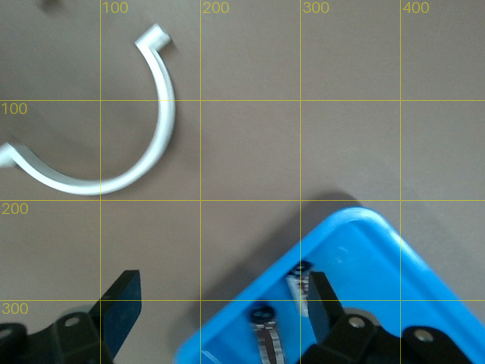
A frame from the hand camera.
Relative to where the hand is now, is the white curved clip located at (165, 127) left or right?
left
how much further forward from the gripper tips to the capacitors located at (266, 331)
144 mm
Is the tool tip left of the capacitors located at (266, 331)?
yes
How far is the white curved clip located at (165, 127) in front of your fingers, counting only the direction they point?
123 mm
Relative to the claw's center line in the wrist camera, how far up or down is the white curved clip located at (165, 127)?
90 mm up
